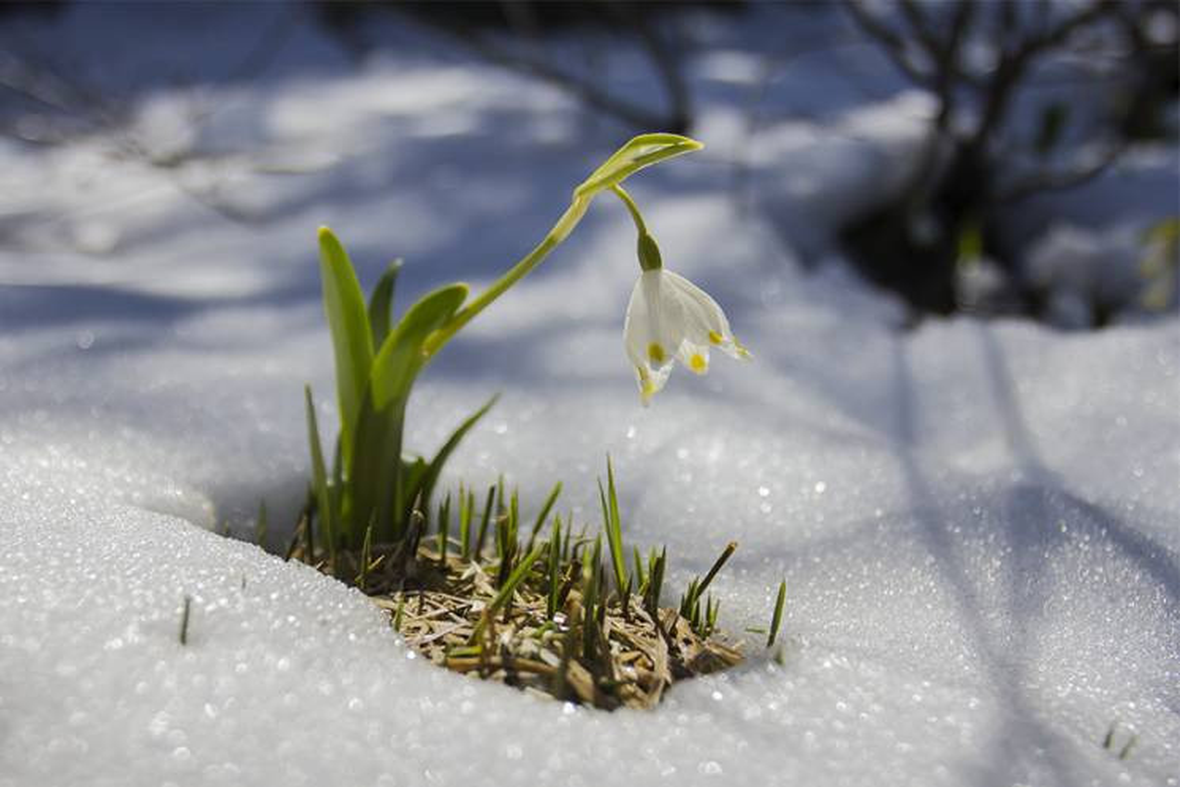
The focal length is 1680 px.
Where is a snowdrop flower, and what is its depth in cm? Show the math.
Position in the image: (672, 328)
Endpoints: (642, 252), (689, 369)
Size in pixels = √((689 − 642)² + (369 − 252)²) = 126 px
True size ≈ 3.2 cm
Depth = focal length × true size / size in pixels = 1680 × 3.2 / 126 = 42.7 cm
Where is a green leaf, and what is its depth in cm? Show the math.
Position in the image: (390, 417)
Endpoints: (355, 534), (428, 293)
Size in pixels = √((428 − 355)² + (534 − 293)²) = 252 px
True size ≈ 6.9 cm
Depth = focal length × true size / size in pixels = 1680 × 6.9 / 252 = 46.0 cm
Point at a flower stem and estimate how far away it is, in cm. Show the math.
Position in the image: (510, 276)
Endpoints: (425, 353), (590, 201)
Size in pixels = √((590 − 425)² + (353 − 201)²) = 224 px
True size ≈ 5.8 cm
Depth = focal length × true size / size in pixels = 1680 × 5.8 / 224 = 43.5 cm
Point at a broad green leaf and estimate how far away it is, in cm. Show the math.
Position in the image: (346, 331)
Endpoints: (330, 230), (346, 467)
Size in pixels = √((346 − 330)² + (467 − 230)²) = 238 px
True size ≈ 6.5 cm
Depth = focal length × true size / size in pixels = 1680 × 6.5 / 238 = 45.9 cm
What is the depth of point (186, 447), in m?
0.519
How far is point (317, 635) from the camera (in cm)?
41.1
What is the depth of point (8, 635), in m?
0.391
